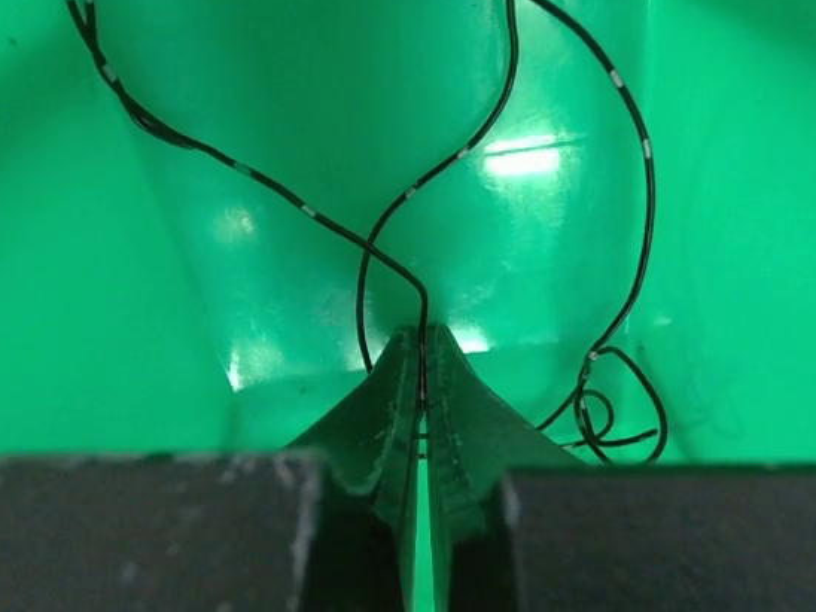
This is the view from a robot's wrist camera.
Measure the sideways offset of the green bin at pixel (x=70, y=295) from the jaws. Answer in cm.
For the green bin at pixel (x=70, y=295): 5.7 centimeters left.
